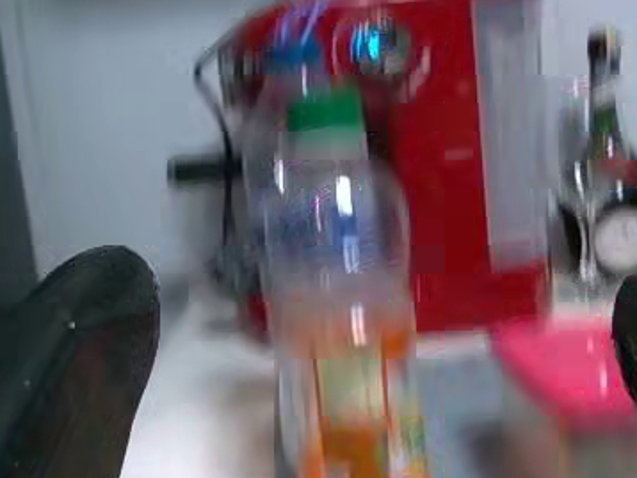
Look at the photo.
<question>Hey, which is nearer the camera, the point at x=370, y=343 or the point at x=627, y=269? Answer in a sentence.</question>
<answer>Of the two, the point at x=370, y=343 and the point at x=627, y=269, the one nearest the camera is the point at x=370, y=343.</answer>
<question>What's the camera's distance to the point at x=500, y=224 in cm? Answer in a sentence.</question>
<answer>The point at x=500, y=224 lies at roughly 57.8 centimeters from the camera.</answer>
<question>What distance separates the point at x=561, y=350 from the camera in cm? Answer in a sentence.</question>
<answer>The camera is separated from the point at x=561, y=350 by 32.2 centimeters.</answer>
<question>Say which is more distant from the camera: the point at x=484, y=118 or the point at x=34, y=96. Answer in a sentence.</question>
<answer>Of the point at x=484, y=118 and the point at x=34, y=96, the one sitting further away is the point at x=34, y=96.</answer>
